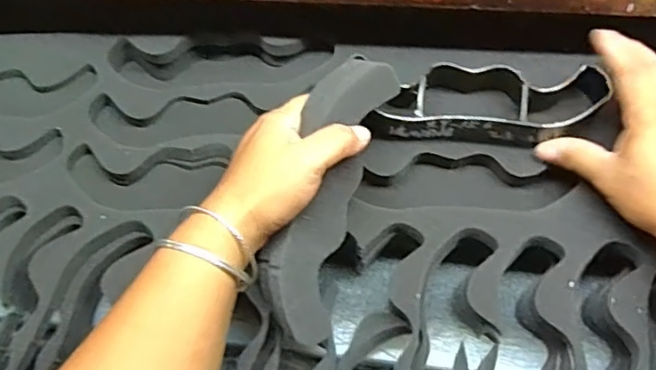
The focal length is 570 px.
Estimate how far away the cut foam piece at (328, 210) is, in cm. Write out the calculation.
Endpoints: (368, 60), (288, 335)
Actual size ≈ 19.7 cm
Apparent size = √((368 − 288)² + (335 − 60)²) = 286 px
Depth = focal length × actual size ÷ apparent size = 570 × 19.7 ÷ 286 = 39.3 cm
